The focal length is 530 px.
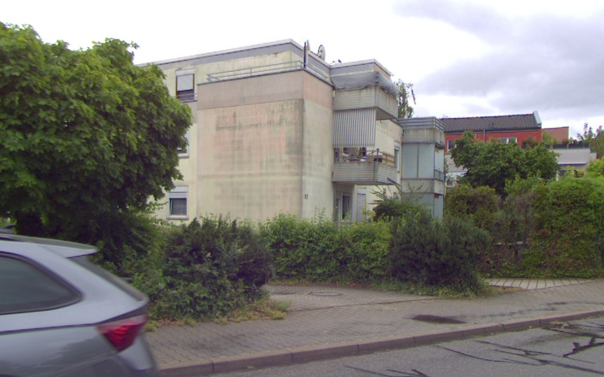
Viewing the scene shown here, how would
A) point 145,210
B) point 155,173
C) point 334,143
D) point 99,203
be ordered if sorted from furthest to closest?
point 334,143, point 145,210, point 155,173, point 99,203

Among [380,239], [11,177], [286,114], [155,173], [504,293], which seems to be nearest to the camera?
[11,177]

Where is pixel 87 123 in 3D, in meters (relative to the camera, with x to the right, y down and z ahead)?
(-2.82, -0.82, 6.87)

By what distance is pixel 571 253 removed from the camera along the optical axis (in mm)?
16263

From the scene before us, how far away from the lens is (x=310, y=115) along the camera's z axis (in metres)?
20.4

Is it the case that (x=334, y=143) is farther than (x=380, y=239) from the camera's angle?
Yes

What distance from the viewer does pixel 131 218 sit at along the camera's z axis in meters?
9.34

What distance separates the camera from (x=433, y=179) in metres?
31.4

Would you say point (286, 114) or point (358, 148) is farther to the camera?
point (358, 148)

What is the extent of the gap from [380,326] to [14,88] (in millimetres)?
5836

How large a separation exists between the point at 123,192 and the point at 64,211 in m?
0.91

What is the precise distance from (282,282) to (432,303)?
14.9ft

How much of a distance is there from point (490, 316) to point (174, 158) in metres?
5.85

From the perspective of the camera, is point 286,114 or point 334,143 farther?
point 334,143

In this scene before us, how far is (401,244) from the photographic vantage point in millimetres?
12291

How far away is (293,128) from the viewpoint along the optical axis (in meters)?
19.6

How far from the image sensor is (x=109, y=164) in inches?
279

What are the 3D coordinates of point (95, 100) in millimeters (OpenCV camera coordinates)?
(-2755, -1128, 7033)

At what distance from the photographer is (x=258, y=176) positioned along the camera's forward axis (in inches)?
789

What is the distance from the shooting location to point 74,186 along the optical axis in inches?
276

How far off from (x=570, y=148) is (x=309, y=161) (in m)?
32.3

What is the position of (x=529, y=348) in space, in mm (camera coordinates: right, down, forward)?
(6807, 4646, 16368)

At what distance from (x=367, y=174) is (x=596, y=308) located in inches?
455
